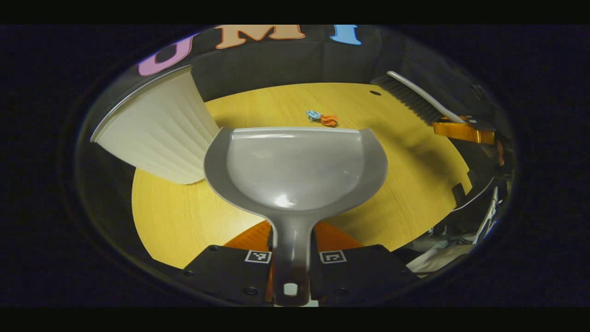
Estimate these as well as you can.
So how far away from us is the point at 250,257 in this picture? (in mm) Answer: 67 mm
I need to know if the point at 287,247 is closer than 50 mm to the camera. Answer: No
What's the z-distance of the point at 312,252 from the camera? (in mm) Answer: 78 mm
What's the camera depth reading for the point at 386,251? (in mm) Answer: 64 mm
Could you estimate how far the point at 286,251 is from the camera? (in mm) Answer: 94 mm
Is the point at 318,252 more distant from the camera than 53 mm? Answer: Yes
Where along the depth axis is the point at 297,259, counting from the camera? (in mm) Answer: 89 mm
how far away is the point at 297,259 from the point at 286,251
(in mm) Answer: 11 mm
